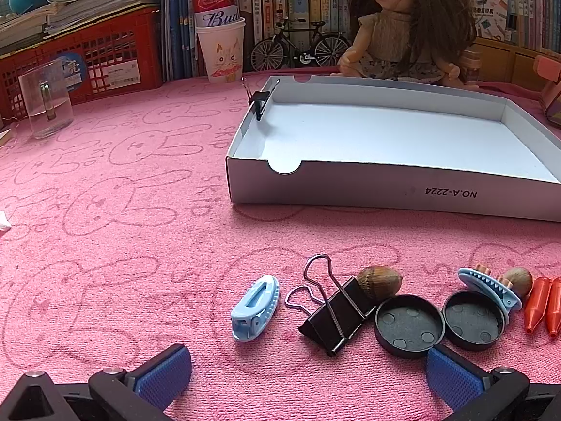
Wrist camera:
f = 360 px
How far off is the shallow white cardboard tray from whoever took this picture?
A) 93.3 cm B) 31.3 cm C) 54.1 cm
B
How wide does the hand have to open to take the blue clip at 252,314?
1.6 cm
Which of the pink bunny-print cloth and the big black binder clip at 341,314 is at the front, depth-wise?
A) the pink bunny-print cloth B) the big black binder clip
B
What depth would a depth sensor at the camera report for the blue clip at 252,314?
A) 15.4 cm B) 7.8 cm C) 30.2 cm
A
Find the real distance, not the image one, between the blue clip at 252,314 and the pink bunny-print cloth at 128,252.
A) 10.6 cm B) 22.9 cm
A
